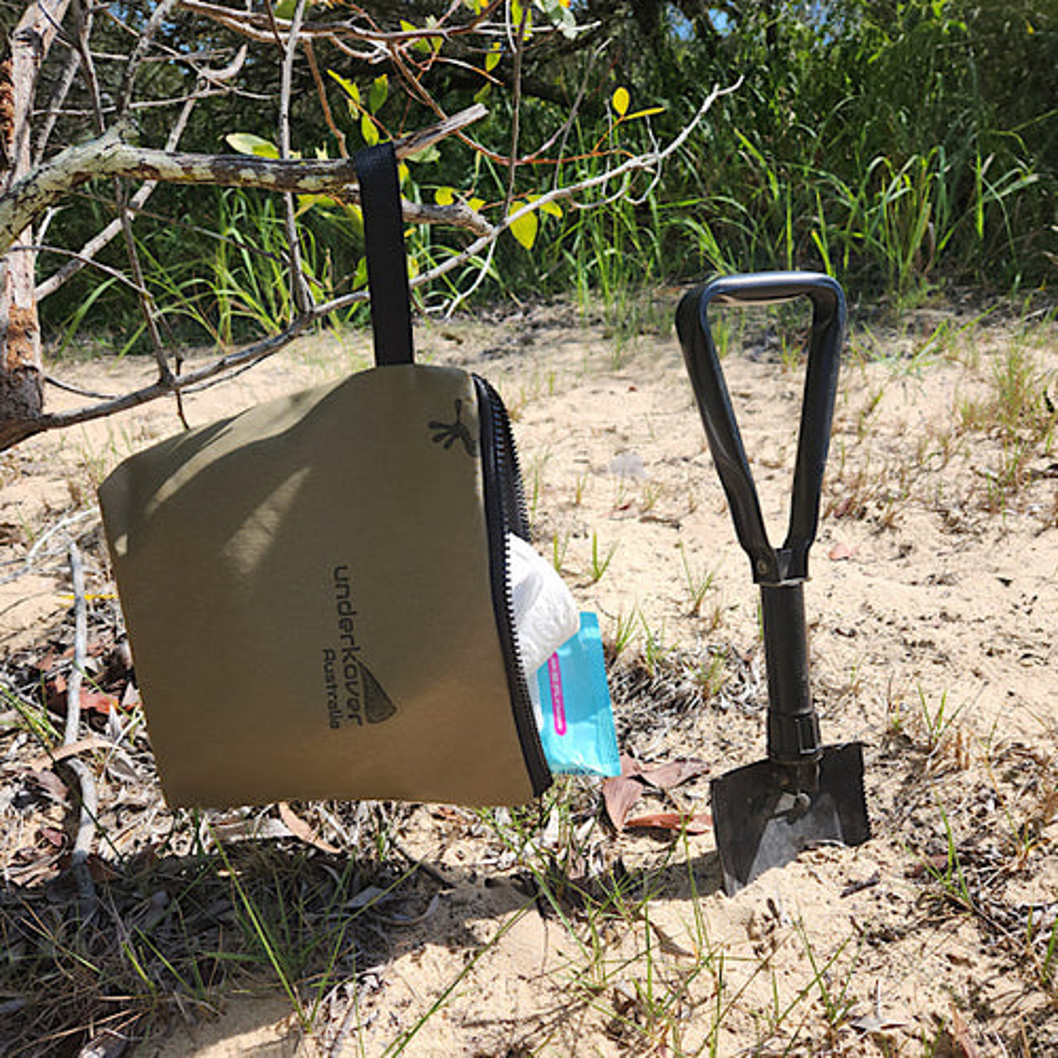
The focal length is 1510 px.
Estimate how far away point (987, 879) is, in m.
1.044
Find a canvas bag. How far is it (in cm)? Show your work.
Position in the image: (335, 582)
Edge pixels: (309, 798), (386, 144)
Apparent size = √((386 − 309)² + (798 − 144)²) = 659 px
Physical size ≈ 41.5 cm
Distance = focal length × physical size / apparent size = 1510 × 41.5 / 659 = 95.1 cm
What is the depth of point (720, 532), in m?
1.498
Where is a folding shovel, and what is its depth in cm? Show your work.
Position in the image: (796, 748)
Edge pixels: (762, 274), (788, 862)
Apparent size = √((788 − 762)² + (862 − 274)²) = 589 px
Physical size ≈ 41.2 cm
Distance = focal length × physical size / apparent size = 1510 × 41.2 / 589 = 105.6 cm
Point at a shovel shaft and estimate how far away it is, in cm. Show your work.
Position in the image: (788, 676)
Edge pixels: (781, 585), (796, 762)
Apparent size = √((796 − 781)² + (762 − 585)²) = 178 px
Physical size ≈ 12.4 cm
Distance = focal length × physical size / apparent size = 1510 × 12.4 / 178 = 105.2 cm
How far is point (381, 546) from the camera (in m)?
0.946
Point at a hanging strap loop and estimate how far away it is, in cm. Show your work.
Position in the image: (386, 254)
Edge pixels: (375, 147), (396, 362)
Apparent size = √((396 − 375)² + (362 − 147)²) = 216 px
Physical size ≈ 13.6 cm
Distance = focal length × physical size / apparent size = 1510 × 13.6 / 216 = 95.1 cm
